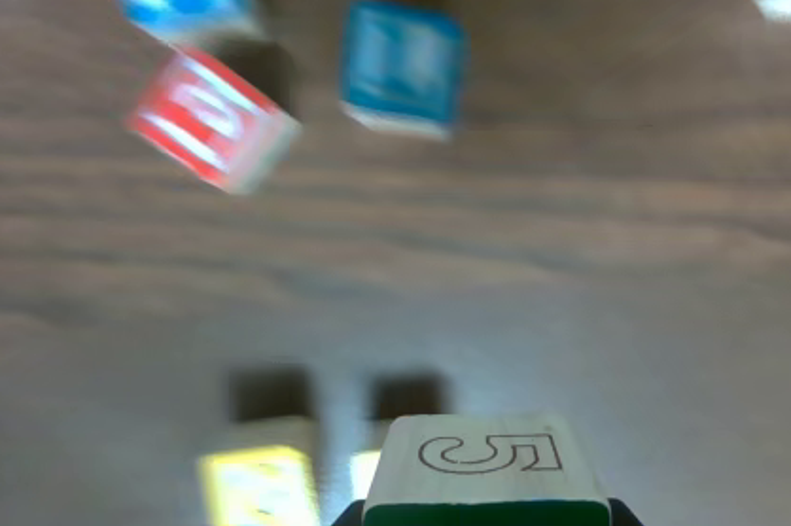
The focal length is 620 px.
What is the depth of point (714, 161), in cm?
22.5
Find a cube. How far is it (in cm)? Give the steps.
Position in the image: (212, 122)
Edges: (185, 165), (245, 80)
Apparent size = √((245 - 185)² + (165 - 80)²) = 104 px
True size ≈ 3.0 cm
Distance = focal length · true size / apparent size = 620 · 3.0 / 104 = 17.9 cm
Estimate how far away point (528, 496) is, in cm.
7.6
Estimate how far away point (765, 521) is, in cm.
25.2
